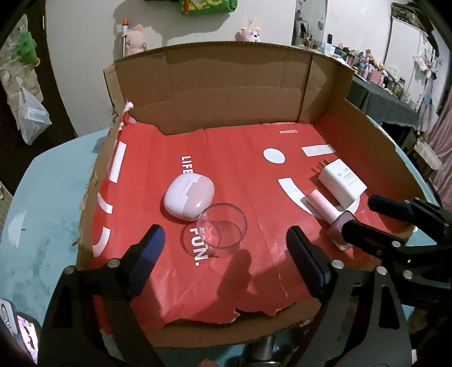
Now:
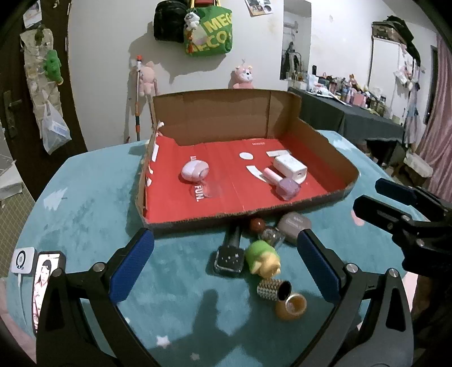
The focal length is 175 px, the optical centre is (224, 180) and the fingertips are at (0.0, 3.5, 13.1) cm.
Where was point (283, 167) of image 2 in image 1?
[338, 187]
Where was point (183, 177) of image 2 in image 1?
[168, 212]
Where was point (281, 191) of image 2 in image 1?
[338, 237]
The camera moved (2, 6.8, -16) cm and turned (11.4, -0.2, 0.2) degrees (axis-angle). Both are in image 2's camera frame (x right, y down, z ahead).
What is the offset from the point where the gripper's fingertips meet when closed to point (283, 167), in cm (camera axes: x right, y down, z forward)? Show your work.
In image 1: (338, 187)
Lens distortion: too large to triangulate
Depth ≈ 33.5 cm
Right of the camera ≈ 11.9 cm
Down from the camera ≈ -2.6 cm
From the fingertips = (right, down, depth) − fingertips = (11.9, -2.6, 33.5) − (0.0, 3.5, 13.1) = (11.9, -6.1, 20.4) cm
Would the fingertips close on that exact spot? no
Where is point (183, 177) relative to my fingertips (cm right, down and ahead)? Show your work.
In image 1: (168, 212)
Lens distortion: small
Without the rotation = (168, 212) rotated by (-11.4, 0.2, -0.2) degrees = (166, 250)
Shift in y = 250 − 177 = 73 px
Pixels from centre = 250 − 180 = 70 px
Depth = (focal length × move down − pixels from centre × move ahead) ÷ shift = (175 × 6.8 − 70 × (-16)) ÷ 73 = (1190 − (-1120)) ÷ 73 = 2310 ÷ 73 = 31.6 cm
Right of the camera ≈ -7.6 cm
Down from the camera ≈ -0.6 cm
From the fingertips = (right, down, depth) − fingertips = (-7.6, -0.6, 31.6) − (0.0, 3.5, 13.1) = (-7.6, -4.1, 18.5) cm
Would the fingertips close on that exact spot? no
